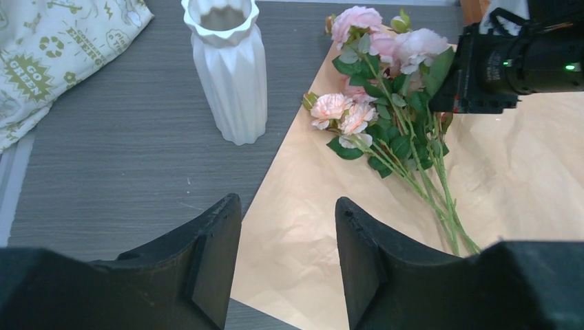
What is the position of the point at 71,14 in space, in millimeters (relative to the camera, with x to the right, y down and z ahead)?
(-340, -235, 453)

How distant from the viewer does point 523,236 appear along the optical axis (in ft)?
1.53

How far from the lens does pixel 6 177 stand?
44.5 centimetres

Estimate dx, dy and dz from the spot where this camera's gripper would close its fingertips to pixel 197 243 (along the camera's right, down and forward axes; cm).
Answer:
(-2.5, 0.5, -6.3)

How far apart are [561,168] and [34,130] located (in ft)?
2.81

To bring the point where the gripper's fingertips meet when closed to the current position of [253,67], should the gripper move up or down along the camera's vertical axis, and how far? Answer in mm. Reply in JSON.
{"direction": "up", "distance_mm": 124}

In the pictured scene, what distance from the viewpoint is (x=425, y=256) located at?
7.3cm

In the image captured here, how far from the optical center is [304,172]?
1.552ft

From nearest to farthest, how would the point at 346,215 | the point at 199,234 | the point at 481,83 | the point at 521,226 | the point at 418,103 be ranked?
the point at 199,234 → the point at 346,215 → the point at 481,83 → the point at 418,103 → the point at 521,226

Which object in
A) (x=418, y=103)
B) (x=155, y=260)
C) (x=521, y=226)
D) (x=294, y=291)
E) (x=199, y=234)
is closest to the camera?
(x=155, y=260)

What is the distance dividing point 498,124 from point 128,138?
61.3 centimetres

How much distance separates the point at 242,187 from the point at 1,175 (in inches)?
14.35

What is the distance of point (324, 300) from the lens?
403 mm

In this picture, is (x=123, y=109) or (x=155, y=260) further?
(x=123, y=109)

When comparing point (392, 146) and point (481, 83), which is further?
point (392, 146)

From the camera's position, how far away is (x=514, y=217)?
47.7 cm

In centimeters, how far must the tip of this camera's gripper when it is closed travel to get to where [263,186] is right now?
31.4

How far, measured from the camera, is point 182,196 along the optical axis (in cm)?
45.0

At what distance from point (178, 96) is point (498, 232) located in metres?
0.57

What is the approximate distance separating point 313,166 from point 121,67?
37.5 cm

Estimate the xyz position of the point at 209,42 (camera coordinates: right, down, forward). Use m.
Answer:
(-0.077, -0.116, 0.274)

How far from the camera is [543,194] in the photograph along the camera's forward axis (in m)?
0.49

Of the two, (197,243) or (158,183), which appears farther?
(158,183)

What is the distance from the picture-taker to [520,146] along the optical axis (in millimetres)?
489

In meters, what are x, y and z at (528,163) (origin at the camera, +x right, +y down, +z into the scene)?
(0.390, -0.006, 0.485)

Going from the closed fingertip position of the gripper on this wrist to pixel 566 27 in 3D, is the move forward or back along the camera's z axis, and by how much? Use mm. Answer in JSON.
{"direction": "forward", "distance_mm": 93}

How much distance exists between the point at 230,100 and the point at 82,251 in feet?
1.00
